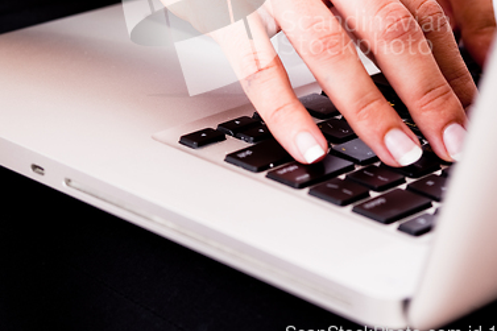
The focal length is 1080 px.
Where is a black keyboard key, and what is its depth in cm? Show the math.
Pixel: (310, 172)
Edge pixels: (268, 177), (353, 165)
Size in pixels = √((353 - 268)² + (177 - 165)²) = 86 px
True size ≈ 3.2 cm
Depth = focal length · true size / size in pixels = 1080 · 3.2 / 86 = 40.2 cm
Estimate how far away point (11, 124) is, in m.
0.46
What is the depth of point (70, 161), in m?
0.42
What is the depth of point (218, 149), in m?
0.42
